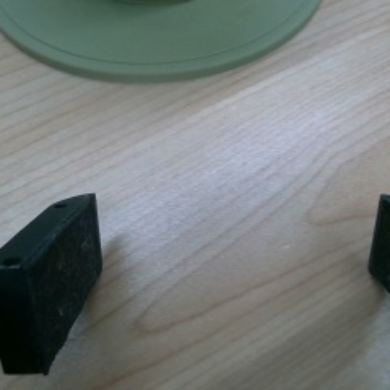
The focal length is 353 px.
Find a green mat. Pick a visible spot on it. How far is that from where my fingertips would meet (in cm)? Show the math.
Where the fingertips would meet: at (232, 215), depth ~ 11.2 cm
Green mat: at (157, 41), depth ~ 13.6 cm
Forward = object depth - fingertip depth = 13.6 - 11.2 = 2.4 cm
Right of the fingertips ~ -2.7 cm
Down from the fingertips ~ -6.6 cm
Straight-line distance = sqrt(forward**2 + right**2 + down**2) = sqrt(2.4**2 + (-2.7)**2 + (-6.6)**2) = 7.5 cm
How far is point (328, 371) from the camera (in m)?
0.090
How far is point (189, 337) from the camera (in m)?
0.093
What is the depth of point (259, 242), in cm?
10.5
